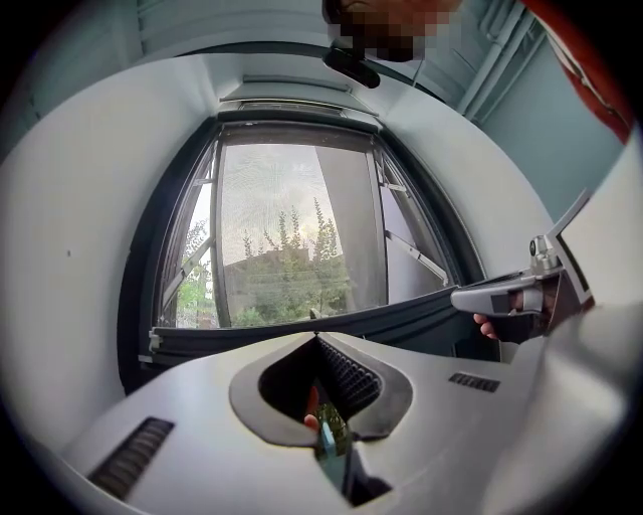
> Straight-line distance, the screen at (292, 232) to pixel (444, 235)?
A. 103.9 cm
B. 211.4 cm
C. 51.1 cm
C
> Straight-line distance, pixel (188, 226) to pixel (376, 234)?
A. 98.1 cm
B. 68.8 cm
B
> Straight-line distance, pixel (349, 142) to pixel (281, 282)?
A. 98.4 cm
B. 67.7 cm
B
